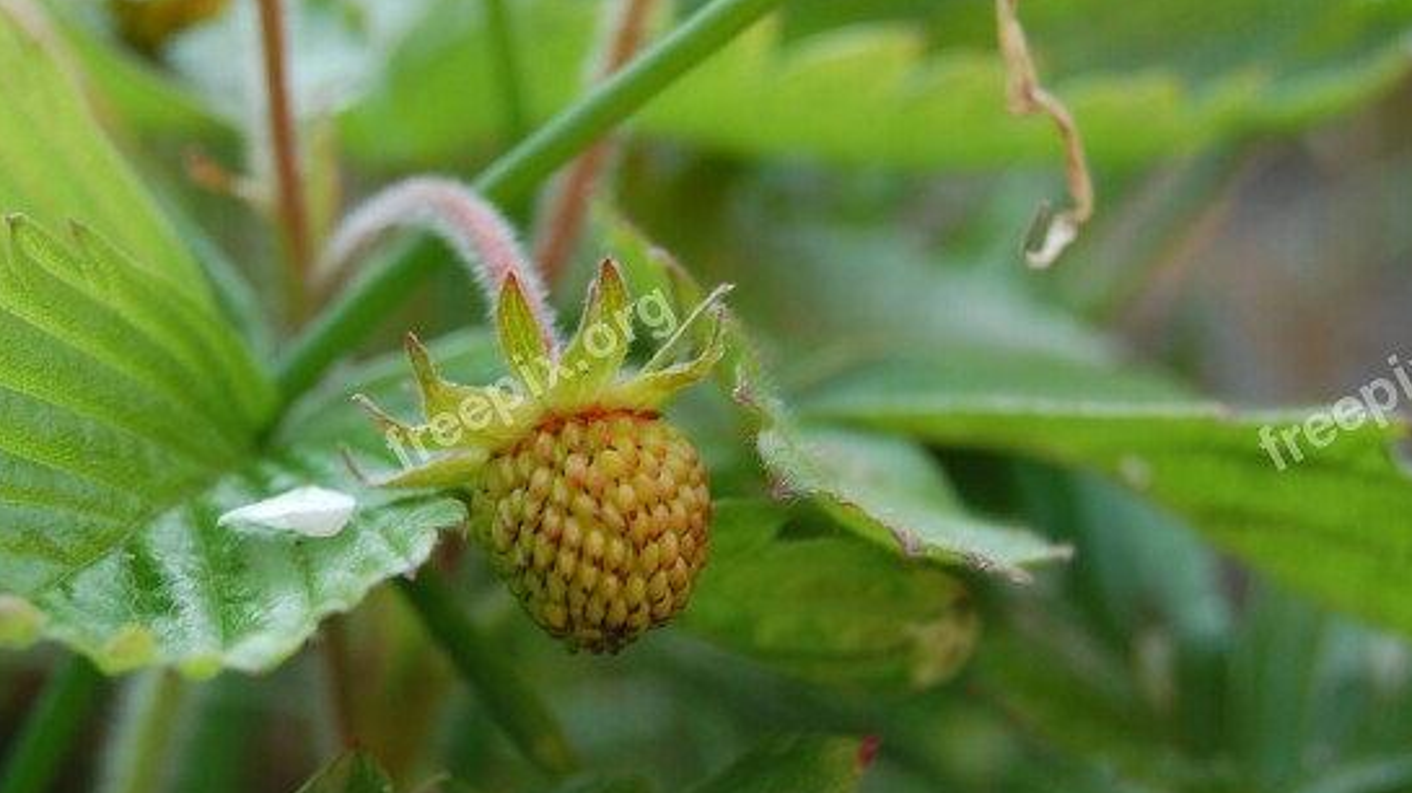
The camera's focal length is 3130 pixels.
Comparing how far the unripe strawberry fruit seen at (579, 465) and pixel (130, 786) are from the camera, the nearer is the unripe strawberry fruit seen at (579, 465).
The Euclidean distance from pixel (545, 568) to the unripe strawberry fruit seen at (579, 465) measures 0.5cm.
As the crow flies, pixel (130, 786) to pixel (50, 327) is 4.3cm.
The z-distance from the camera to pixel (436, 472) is 14.9cm.
